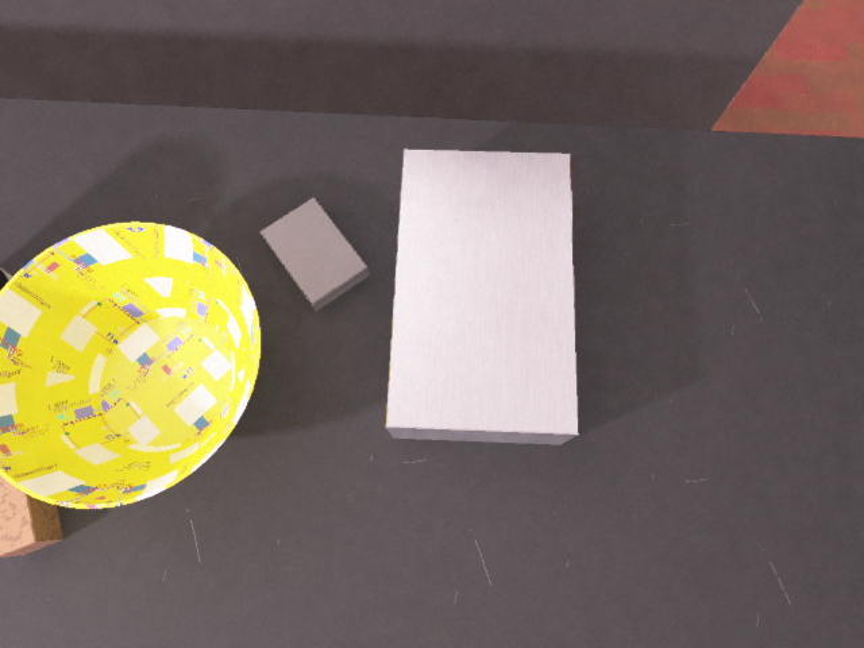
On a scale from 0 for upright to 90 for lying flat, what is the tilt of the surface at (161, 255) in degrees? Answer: 28
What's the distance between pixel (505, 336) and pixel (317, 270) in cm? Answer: 14.6
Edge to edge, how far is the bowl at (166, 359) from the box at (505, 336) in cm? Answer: 7.5
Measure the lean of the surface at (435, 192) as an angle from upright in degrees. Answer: 90
